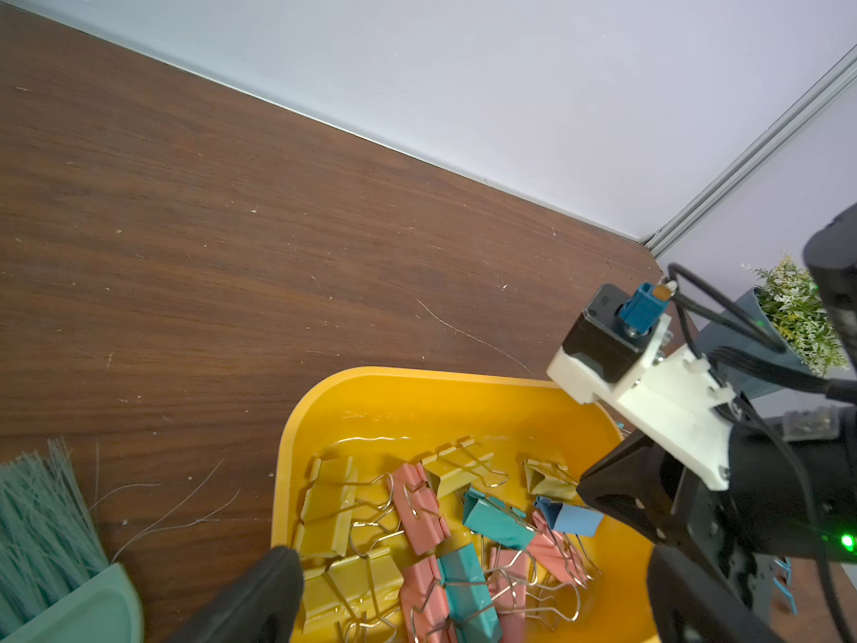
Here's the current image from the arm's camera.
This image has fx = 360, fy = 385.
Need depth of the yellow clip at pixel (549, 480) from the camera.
Roughly 29.5 centimetres
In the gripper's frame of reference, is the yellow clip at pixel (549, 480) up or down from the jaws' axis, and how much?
13.7 centimetres down
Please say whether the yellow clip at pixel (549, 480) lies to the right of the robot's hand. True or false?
True
